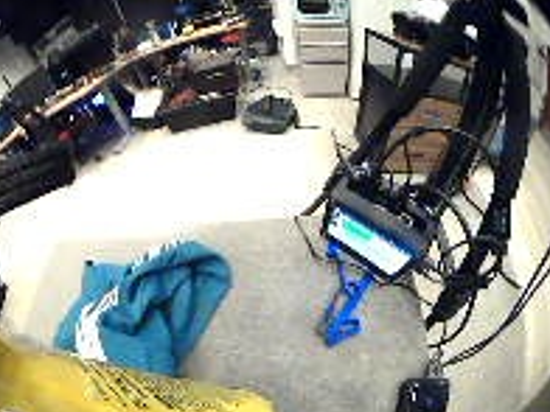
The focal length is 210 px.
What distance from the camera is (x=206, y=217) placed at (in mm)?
1075

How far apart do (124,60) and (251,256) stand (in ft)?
8.140

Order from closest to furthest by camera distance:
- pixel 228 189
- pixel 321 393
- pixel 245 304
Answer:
pixel 321 393 < pixel 245 304 < pixel 228 189

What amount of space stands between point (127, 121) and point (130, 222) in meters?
1.366

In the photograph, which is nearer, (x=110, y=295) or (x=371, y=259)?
(x=110, y=295)

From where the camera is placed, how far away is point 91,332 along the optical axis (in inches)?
5.78

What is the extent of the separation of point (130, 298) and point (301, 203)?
94.1 cm

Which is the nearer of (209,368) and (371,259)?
(209,368)

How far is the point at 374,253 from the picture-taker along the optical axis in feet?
0.859

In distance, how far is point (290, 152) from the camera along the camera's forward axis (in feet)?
4.365

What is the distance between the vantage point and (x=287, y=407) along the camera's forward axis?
185mm

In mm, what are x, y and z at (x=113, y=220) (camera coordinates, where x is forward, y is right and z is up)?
(1128, -1047, -70)

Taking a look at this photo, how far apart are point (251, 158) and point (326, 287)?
1.147 m

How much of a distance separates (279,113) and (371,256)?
136.9 cm

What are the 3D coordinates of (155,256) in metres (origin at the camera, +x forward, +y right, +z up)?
(0.231, -0.147, -0.062)

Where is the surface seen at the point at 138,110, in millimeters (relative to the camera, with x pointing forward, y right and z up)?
(1644, -1217, 951)

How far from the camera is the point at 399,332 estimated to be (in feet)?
0.774

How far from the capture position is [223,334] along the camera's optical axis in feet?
0.798

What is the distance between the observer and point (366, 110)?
1.151 meters

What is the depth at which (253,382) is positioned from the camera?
205 mm

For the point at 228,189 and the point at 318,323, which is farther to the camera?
the point at 228,189

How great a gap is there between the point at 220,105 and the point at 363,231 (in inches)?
62.67

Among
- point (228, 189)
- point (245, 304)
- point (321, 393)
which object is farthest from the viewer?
point (228, 189)
